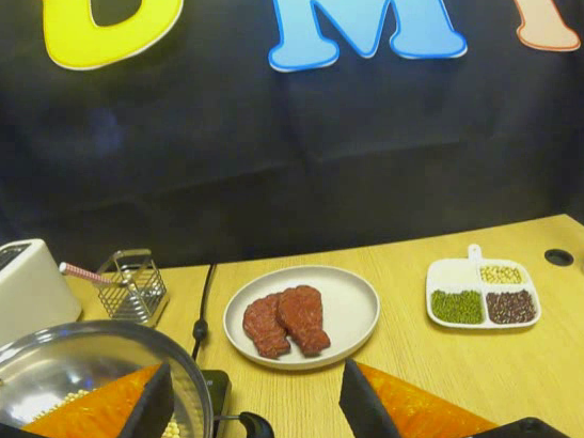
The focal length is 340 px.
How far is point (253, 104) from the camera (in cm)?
54.5
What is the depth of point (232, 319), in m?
0.454
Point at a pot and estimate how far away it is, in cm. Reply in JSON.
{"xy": [66, 359], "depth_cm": 29.5}
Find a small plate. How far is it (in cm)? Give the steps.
Location: (351, 306)
Edge pixels: (223, 323), (379, 313)
Apparent size = sqrt((379 - 223)^2 + (323 - 313)^2) = 156 px
True size: about 21.0 cm
Depth = focal length * true size / apparent size = 340 * 21.0 / 156 = 45.8 cm
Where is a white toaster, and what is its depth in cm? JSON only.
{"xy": [10, 297], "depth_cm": 36.4}
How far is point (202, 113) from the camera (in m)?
0.560
